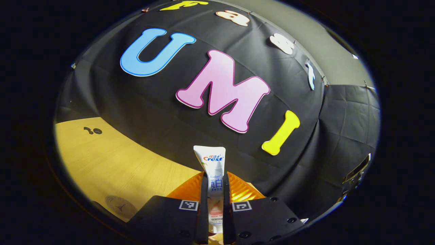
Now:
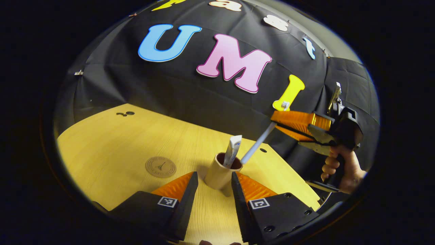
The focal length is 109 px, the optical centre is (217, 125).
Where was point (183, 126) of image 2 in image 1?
[151, 161]
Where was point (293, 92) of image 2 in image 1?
[287, 131]
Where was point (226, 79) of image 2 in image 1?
[211, 112]
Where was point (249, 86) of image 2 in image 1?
[238, 124]
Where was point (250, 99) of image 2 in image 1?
[236, 139]
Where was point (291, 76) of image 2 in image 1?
[287, 112]
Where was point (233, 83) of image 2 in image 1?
[219, 119]
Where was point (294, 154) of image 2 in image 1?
[278, 192]
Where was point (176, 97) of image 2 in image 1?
[148, 125]
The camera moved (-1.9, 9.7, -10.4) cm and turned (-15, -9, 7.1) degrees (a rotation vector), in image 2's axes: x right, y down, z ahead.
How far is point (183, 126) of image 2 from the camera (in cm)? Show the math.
In image 1: (151, 161)
Lens distortion: too large to triangulate
Depth ≈ 58.1 cm
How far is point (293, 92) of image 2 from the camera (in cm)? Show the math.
In image 1: (287, 131)
Lens distortion: too large to triangulate
Depth ≈ 57.9 cm
